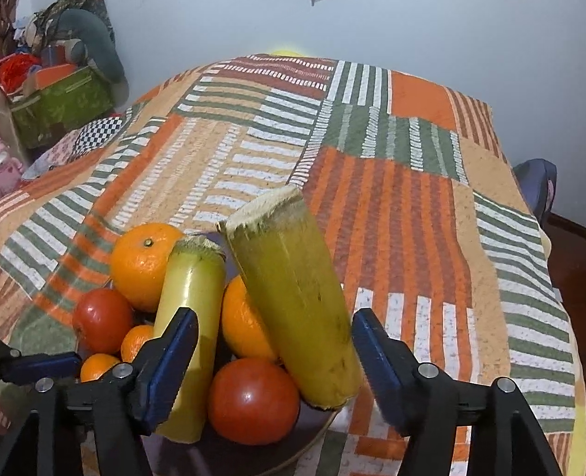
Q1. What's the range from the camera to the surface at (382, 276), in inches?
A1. 8.7 in

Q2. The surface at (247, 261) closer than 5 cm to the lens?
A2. No

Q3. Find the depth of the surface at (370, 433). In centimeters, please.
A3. 13.5 cm

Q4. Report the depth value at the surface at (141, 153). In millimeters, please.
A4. 310 mm

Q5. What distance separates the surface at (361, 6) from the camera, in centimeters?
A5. 81.6 cm

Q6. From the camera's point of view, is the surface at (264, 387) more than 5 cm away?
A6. Yes

